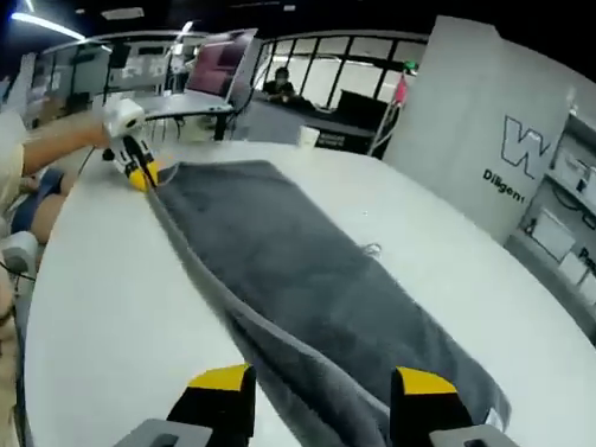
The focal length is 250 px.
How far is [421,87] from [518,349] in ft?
9.31

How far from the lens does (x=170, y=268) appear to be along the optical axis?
0.27m

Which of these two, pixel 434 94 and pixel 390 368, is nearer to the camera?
pixel 390 368

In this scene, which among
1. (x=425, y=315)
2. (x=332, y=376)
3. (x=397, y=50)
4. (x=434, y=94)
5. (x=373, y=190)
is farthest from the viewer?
(x=397, y=50)

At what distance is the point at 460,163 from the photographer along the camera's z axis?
215.7cm

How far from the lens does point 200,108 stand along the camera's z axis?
579 millimetres

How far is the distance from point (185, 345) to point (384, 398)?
0.19 meters

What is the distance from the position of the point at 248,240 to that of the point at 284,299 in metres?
0.11

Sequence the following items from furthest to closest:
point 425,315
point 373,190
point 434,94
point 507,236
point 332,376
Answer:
point 434,94 → point 507,236 → point 373,190 → point 425,315 → point 332,376

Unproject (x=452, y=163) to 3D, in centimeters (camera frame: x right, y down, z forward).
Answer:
(158.7, -68.6, 222.5)

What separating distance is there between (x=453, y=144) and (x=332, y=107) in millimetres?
2693

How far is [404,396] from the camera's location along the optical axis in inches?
2.75

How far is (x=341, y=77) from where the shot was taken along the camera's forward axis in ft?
13.17

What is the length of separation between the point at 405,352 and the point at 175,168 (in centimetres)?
54.0

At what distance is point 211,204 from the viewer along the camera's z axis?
0.41 meters

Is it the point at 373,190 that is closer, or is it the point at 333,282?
the point at 333,282

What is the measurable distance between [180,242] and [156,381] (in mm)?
194

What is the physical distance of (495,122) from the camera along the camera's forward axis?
1.77 m

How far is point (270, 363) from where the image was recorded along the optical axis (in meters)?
0.20

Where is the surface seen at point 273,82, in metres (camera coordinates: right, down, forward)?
(-0.355, -1.900, 2.971)

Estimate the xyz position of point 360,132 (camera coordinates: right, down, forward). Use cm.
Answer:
(68.8, -104.9, 265.0)

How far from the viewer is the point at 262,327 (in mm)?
226

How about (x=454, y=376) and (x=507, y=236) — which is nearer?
(x=454, y=376)
